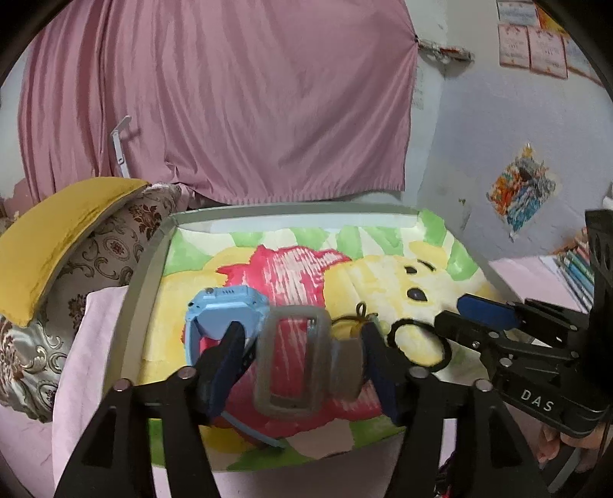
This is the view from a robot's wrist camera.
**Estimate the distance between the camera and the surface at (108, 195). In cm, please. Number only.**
43.8

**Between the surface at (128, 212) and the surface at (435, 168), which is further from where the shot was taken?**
surface at (435, 168)

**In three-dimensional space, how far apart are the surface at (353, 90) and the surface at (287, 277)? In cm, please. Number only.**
112.1

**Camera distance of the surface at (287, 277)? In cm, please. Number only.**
21.6

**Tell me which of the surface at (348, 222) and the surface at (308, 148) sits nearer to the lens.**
surface at (348, 222)

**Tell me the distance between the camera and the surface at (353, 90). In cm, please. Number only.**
88.5

